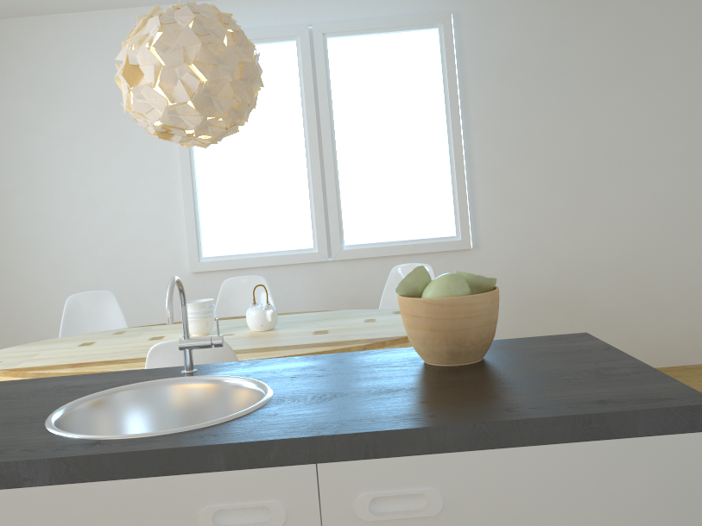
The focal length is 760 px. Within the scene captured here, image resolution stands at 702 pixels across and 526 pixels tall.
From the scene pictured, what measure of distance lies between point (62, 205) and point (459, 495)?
4486 millimetres

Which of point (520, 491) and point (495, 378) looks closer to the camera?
point (520, 491)

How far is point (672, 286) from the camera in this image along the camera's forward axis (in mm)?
5191

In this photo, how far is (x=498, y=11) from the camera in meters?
5.02

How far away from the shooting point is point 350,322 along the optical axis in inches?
140

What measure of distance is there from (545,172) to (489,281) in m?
3.77

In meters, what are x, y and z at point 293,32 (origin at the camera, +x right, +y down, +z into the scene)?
(-0.38, -1.53, 4.95)

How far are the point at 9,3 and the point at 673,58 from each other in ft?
14.2

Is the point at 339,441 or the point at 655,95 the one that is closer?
the point at 339,441

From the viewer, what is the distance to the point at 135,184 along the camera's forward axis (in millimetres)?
5063

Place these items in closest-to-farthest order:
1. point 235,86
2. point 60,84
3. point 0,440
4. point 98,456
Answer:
point 98,456 → point 0,440 → point 235,86 → point 60,84

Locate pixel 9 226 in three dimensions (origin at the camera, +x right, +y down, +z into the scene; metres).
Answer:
(-2.29, -0.25, 5.07)

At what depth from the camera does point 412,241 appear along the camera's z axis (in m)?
5.10

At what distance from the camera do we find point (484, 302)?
4.91 ft

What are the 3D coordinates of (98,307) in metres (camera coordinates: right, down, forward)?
(-1.43, 0.25, 4.32)

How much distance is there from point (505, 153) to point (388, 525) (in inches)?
165

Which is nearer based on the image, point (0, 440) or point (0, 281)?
point (0, 440)

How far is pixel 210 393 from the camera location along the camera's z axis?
1586mm

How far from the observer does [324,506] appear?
116 centimetres

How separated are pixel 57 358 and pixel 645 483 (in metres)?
2.68

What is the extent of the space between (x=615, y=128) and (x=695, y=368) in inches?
65.1

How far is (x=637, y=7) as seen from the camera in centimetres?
503

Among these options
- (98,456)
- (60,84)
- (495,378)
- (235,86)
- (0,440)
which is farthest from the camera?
(60,84)
